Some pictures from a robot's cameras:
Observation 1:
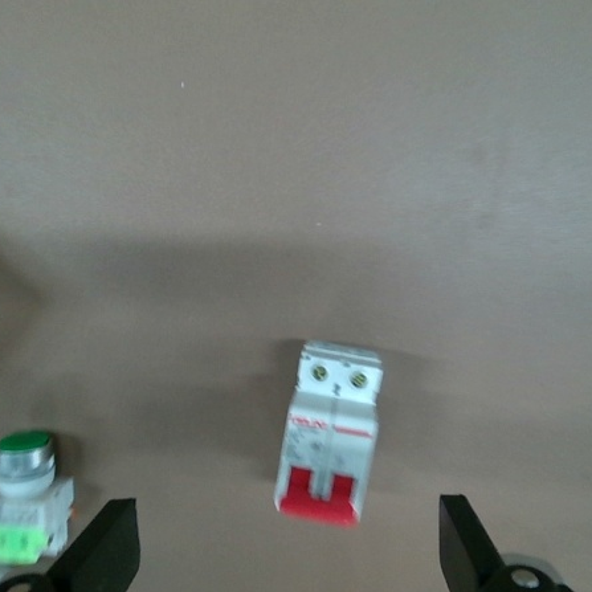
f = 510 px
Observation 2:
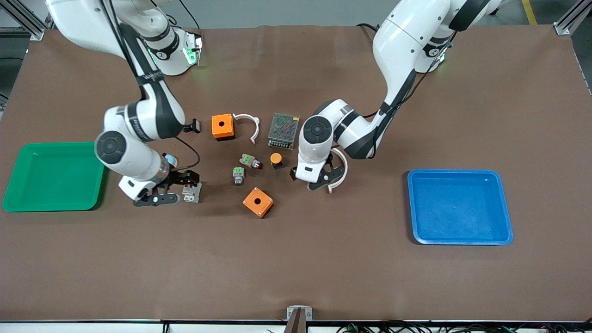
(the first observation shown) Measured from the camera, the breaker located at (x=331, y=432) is 21.2 cm away.
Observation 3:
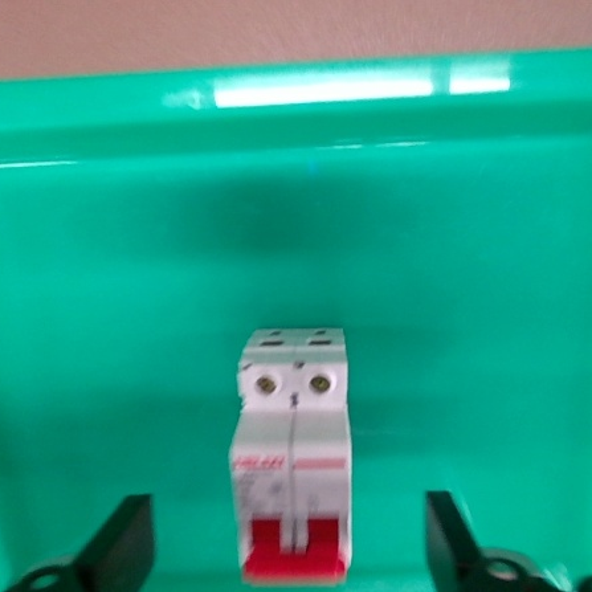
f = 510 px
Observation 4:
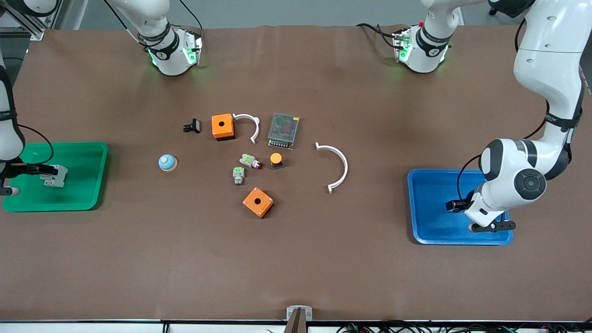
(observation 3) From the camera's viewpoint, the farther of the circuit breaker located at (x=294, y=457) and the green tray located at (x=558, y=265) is the green tray.
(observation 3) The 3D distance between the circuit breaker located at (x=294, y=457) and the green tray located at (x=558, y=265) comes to 13.0 cm.
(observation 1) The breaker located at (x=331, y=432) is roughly 3.8 cm across.
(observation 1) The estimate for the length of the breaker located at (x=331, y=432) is 8.5 cm.
